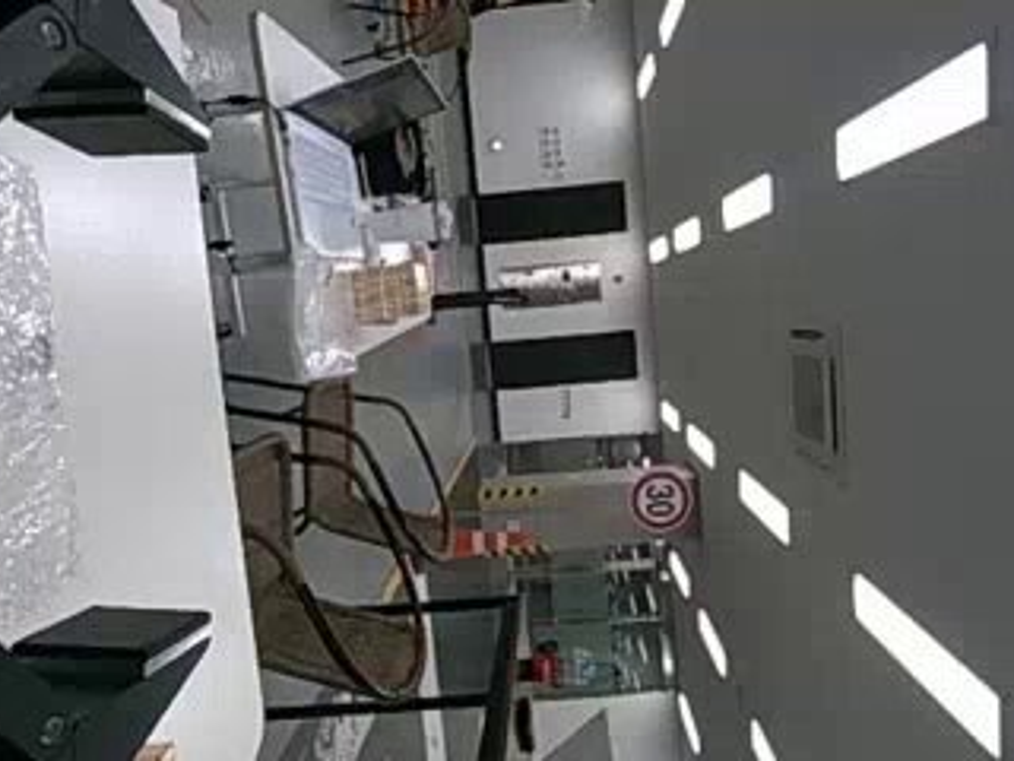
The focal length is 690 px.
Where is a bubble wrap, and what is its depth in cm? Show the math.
Location: (14, 540)
Opposite edges: (14, 160), (14, 626)
Span in the image = 626 - 160 = 466 px
Real span ≈ 25.4 cm
Distance = focal length · real span / span in the image = 690 · 25.4 / 466 = 37.6 cm
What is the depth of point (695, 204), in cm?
712.5
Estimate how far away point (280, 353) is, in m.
2.819
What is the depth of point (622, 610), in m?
11.234
